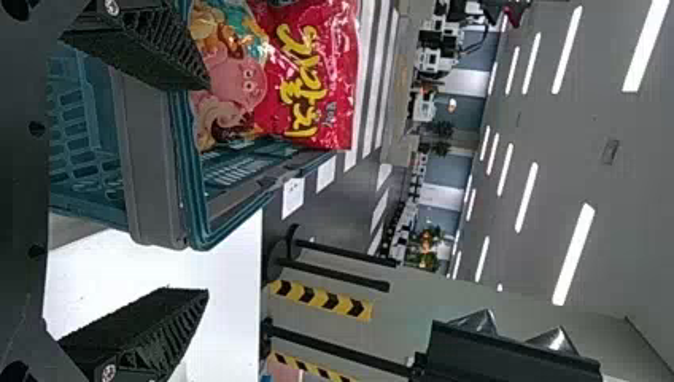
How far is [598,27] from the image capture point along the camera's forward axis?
14.176ft

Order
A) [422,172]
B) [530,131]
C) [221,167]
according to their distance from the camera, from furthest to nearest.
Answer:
1. [422,172]
2. [530,131]
3. [221,167]

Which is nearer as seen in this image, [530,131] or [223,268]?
[223,268]

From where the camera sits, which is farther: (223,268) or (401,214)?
(401,214)

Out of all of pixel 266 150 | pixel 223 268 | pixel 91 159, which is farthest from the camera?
pixel 223 268

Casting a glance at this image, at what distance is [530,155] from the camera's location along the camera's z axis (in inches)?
246.23

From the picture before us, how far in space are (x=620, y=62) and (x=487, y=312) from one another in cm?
340.2

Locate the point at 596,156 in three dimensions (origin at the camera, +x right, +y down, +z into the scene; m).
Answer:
(2.797, -0.352, 3.677)

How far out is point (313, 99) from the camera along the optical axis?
0.380m

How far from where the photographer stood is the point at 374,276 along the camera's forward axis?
301.5 cm

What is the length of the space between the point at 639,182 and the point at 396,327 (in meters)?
2.376

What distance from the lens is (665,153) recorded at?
2605 mm

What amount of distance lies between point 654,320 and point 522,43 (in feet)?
27.167

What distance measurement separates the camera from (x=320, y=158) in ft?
1.361

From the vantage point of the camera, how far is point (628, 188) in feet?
9.763

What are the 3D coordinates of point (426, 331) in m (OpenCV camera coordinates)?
(0.623, 0.990, 2.387)

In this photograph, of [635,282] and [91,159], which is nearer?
[91,159]

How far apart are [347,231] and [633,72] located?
3.649 meters

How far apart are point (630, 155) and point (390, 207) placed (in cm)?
716.1

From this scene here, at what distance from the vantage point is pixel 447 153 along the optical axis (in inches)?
541.77

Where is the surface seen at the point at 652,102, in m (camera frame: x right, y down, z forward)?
(2.668, -0.735, 2.892)

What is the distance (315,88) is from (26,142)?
0.293 m

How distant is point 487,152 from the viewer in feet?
37.148
